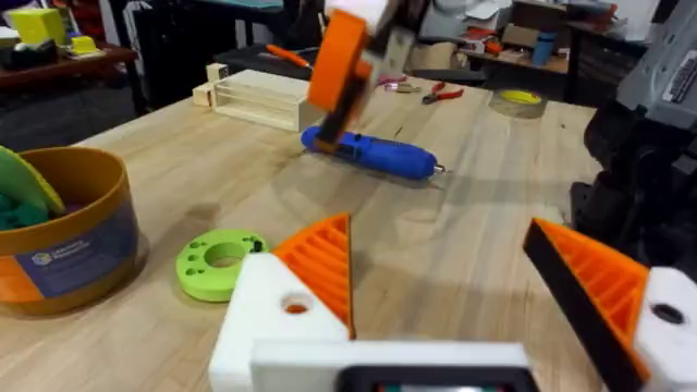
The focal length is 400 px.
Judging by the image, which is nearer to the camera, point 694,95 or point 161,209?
point 694,95

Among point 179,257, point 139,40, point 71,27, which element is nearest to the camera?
point 179,257

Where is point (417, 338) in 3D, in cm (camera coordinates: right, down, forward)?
(6.1, 11.7, 33.7)

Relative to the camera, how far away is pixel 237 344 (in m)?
0.115

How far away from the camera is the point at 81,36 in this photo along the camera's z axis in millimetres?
1427

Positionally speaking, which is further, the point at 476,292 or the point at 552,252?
the point at 476,292

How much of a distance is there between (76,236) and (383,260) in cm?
27.3

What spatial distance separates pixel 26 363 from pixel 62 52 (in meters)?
1.413

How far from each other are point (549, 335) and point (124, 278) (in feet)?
1.281

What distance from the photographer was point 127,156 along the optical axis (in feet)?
1.896

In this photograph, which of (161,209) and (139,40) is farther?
(139,40)

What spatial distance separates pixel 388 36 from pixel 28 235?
295mm

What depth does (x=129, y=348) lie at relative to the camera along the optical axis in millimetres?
314

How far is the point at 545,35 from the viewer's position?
2.211 meters

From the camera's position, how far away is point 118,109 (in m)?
2.852

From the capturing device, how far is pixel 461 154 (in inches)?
24.99

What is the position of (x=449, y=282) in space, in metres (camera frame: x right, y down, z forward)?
(0.103, 0.082, 0.394)

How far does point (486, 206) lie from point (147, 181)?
1.459ft

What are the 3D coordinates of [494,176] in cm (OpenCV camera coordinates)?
(21.8, -3.4, 57.9)

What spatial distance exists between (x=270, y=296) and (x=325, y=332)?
2.4cm

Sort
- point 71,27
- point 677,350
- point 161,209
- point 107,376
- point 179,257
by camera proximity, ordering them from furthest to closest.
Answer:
1. point 71,27
2. point 161,209
3. point 179,257
4. point 107,376
5. point 677,350

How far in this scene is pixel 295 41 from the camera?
5.134 ft

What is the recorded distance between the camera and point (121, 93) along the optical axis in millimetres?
3134
